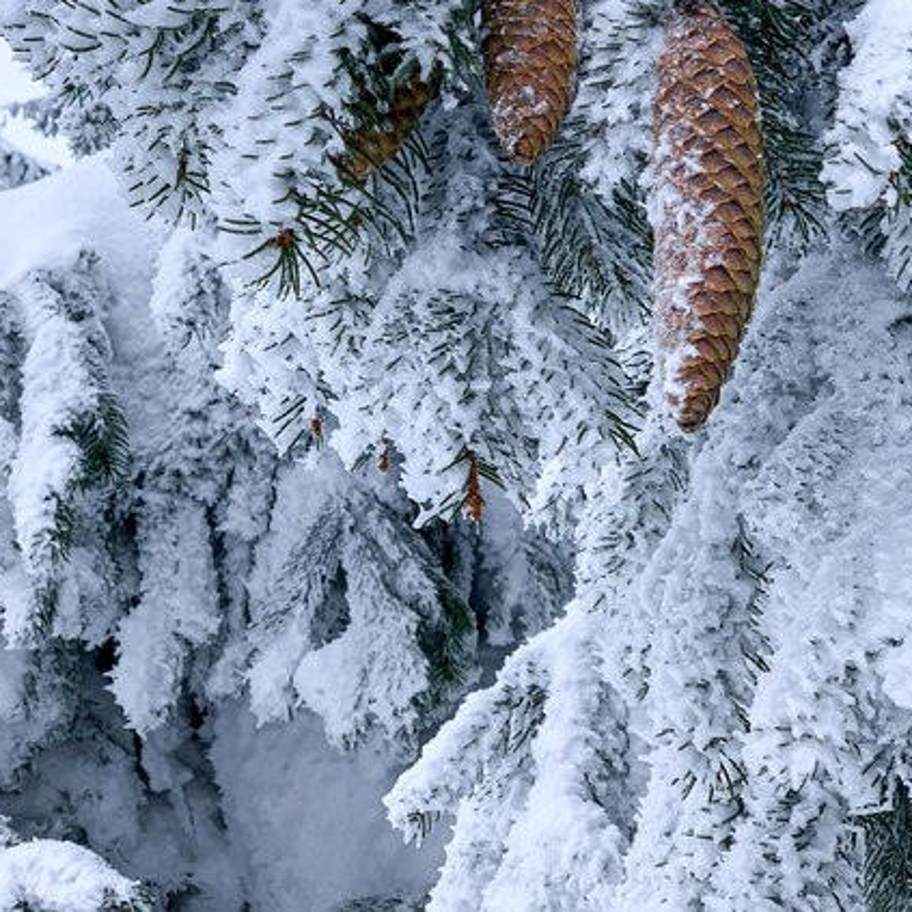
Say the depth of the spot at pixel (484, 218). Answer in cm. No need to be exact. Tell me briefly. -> That's 66 cm.
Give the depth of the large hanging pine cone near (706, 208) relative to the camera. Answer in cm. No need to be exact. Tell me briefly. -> Approximately 58 cm.
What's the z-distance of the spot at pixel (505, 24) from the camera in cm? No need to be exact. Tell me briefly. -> The depth is 60 cm.
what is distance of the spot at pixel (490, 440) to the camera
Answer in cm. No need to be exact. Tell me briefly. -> It's about 64 cm away.
